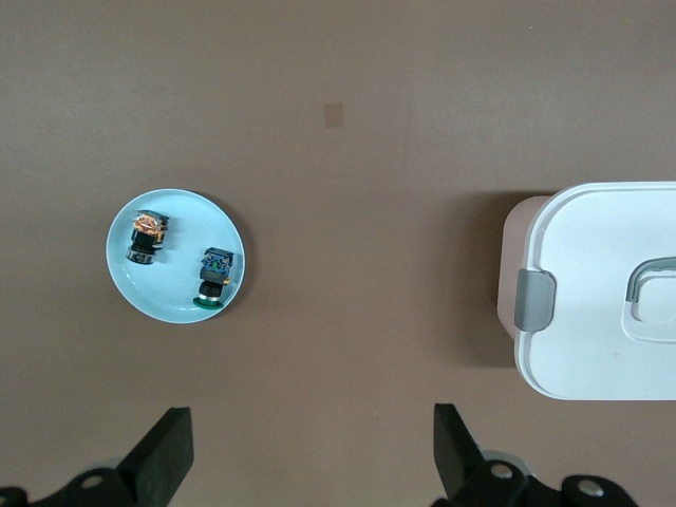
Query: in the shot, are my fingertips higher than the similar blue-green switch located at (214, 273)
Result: No.
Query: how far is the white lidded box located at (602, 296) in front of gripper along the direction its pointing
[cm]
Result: Roughly 25.1 cm ahead of the tips.
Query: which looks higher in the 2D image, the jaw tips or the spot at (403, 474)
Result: The jaw tips are higher in the 2D image.
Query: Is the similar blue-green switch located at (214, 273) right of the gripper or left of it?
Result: Looks like left.
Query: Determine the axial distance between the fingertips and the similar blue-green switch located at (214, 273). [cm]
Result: Close to 37.6 cm.
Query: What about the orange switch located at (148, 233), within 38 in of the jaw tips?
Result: Yes
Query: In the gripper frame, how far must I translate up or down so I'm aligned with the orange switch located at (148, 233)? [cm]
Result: It's 6.1 cm up.
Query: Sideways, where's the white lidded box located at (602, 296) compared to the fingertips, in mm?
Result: Approximately 276 mm right.
